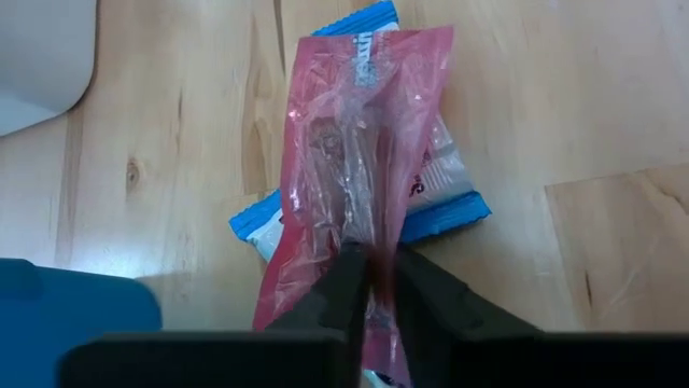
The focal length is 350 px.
nearer to lens (pixel x=151, y=119 / pixel x=339, y=204) = pixel x=339, y=204
pixel x=387, y=307 distance to camera = 0.096 m
pixel x=210, y=23 behind pixel x=449, y=163 (depth) = 0.057 m
pixel x=122, y=186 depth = 0.167 m
camera range to pixel x=78, y=254 = 0.166 m
pixel x=151, y=119 / pixel x=449, y=163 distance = 0.144 m
dist pixel x=122, y=186 to pixel x=210, y=23 = 0.091 m
